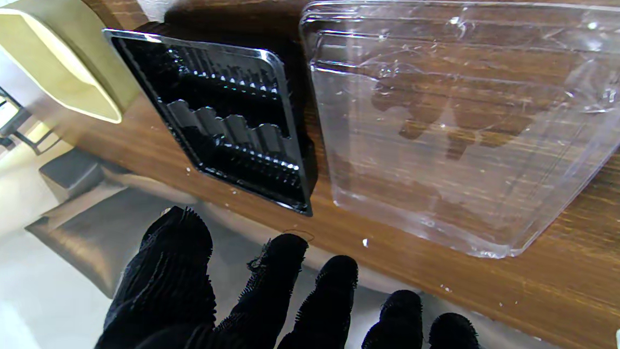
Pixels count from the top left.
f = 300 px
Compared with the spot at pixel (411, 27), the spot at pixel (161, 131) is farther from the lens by 0.232m.
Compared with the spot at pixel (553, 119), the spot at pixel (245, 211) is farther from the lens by 0.319m.
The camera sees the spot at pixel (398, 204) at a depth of 0.244m.
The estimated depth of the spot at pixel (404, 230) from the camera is 0.268m.
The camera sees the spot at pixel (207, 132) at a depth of 0.248m.
